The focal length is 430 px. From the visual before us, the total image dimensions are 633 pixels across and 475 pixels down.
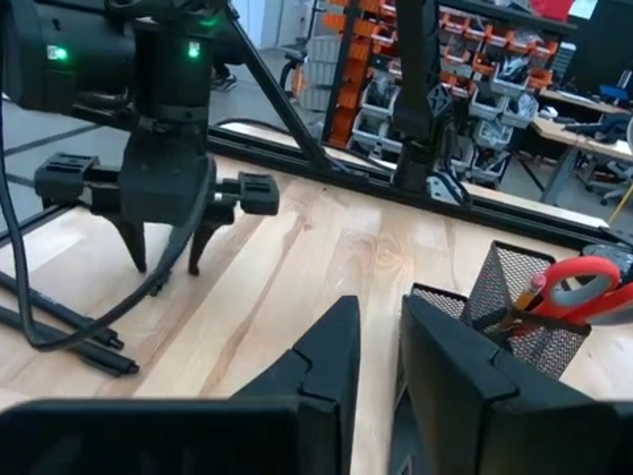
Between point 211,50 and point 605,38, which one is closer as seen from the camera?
point 211,50

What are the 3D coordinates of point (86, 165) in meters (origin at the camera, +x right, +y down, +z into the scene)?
(-0.185, -0.058, 0.351)

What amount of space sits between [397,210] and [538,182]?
9.939 feet

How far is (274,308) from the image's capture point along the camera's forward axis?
1.240 ft

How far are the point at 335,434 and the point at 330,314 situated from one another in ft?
0.111

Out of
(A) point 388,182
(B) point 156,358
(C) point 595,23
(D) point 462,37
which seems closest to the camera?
(B) point 156,358

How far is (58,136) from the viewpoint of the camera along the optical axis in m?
2.591

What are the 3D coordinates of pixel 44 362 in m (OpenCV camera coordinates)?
(-0.178, 0.082, 0.286)

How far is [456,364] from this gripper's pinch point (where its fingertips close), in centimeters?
4.3

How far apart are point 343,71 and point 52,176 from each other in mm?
2167

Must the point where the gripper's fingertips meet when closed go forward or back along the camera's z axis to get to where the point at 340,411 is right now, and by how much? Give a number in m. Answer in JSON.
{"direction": "back", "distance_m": 0.046}

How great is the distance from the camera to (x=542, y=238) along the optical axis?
0.618 m

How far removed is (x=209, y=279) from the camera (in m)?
0.395

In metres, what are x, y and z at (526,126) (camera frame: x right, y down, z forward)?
(0.981, -0.519, 1.937)

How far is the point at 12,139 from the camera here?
2428 millimetres

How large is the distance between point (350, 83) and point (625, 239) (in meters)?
1.907

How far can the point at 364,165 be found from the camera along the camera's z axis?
710 millimetres

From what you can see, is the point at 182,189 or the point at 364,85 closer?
the point at 182,189

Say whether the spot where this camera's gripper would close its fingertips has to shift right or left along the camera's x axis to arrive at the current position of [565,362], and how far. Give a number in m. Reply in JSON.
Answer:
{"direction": "right", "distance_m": 0.148}

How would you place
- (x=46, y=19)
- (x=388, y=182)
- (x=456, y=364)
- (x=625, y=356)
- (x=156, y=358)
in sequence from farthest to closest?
(x=388, y=182)
(x=625, y=356)
(x=156, y=358)
(x=46, y=19)
(x=456, y=364)

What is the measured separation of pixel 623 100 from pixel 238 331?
4.141 meters

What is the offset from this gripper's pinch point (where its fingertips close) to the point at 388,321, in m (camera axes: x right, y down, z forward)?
(0.051, 0.058, 0.282)

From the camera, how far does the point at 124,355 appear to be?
30.3cm

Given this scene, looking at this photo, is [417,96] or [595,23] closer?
[417,96]

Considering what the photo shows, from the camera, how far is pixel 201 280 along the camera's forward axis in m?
0.391

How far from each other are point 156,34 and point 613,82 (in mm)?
4256

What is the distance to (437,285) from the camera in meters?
0.458
